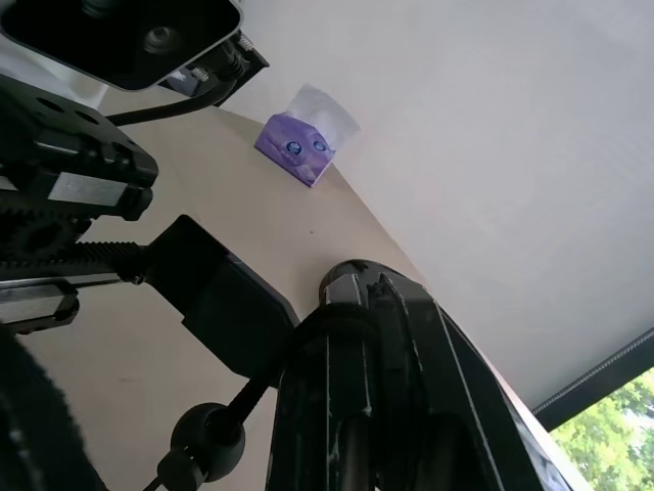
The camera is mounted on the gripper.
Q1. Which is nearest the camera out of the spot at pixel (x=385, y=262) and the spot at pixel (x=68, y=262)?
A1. spot at pixel (x=68, y=262)

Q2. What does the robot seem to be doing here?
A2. It may be about to reach for the tissue pack, but the photo alone doesn't make the task certain.

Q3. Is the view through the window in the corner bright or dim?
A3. Bright, with sunlit greenery.

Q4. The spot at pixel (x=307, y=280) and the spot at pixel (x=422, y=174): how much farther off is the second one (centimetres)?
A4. 36.2

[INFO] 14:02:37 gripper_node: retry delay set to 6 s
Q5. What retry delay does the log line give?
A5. 6 s

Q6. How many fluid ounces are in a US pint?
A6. There are 16 US fluid ounces in a US pint.

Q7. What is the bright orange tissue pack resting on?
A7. The pack is purple, not orange; it's on a pale tabletop.

